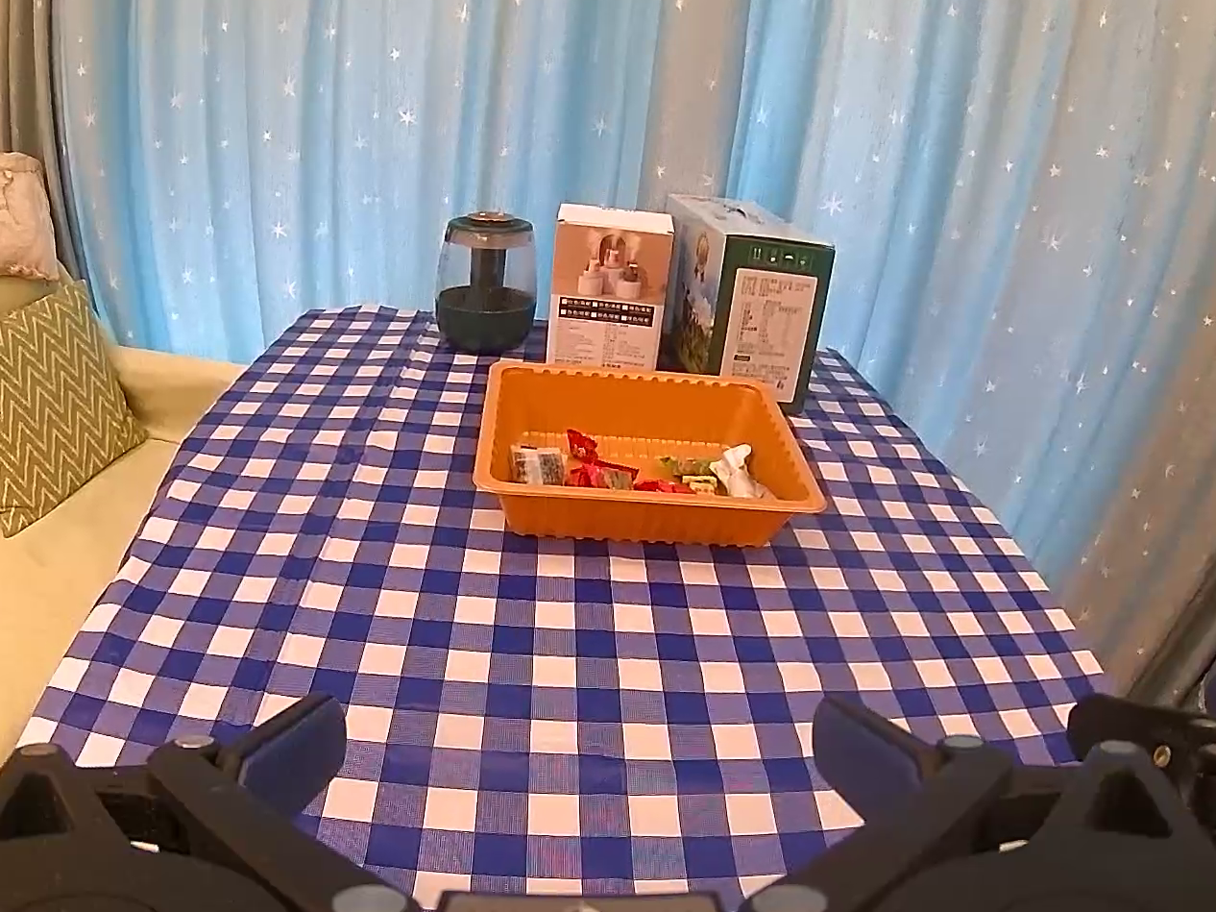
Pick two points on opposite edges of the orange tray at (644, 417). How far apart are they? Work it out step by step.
True size ≈ 27.5 cm
Edges: (477, 444), (810, 469)
Size in pixels = √((810 − 477)² + (469 − 444)²) = 334 px
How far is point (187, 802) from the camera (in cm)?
7.1
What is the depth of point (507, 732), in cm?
38.8
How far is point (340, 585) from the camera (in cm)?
47.5
